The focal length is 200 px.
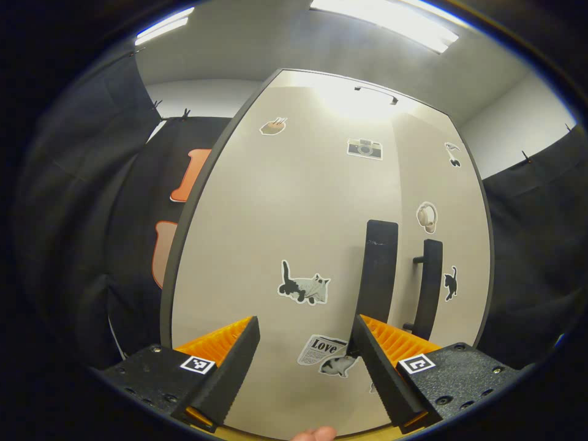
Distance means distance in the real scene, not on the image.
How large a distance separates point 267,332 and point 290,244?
11.9 centimetres

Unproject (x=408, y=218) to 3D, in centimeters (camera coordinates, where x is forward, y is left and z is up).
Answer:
(23.7, -15.7, 0.3)

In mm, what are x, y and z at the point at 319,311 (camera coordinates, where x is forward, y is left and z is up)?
(193, -26, -114)

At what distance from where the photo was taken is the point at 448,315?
7.36 inches

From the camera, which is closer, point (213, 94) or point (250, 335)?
point (250, 335)

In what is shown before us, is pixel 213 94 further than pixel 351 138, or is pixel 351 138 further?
pixel 213 94

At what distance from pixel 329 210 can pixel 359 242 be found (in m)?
0.06

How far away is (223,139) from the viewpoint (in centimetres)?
28.1

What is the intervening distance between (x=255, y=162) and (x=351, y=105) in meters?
0.27

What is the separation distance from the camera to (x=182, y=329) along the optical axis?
0.580ft

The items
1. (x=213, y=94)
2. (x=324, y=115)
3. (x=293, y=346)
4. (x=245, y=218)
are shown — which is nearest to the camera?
(x=293, y=346)

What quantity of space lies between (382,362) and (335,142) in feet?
1.04

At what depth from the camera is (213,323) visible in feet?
0.61

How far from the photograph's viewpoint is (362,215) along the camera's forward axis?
0.24 m

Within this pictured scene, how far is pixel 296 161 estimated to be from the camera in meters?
0.27

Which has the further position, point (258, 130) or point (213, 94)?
point (213, 94)

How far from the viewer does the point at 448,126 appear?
14.02 inches

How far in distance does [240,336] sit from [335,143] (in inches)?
12.23

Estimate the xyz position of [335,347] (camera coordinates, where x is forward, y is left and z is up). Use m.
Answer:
(0.175, -0.044, -0.164)

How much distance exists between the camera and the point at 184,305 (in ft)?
0.62

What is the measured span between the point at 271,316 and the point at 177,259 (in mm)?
137

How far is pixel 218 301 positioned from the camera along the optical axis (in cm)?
19.6

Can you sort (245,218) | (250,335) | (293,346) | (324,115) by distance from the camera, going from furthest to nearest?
(324,115) → (245,218) → (293,346) → (250,335)
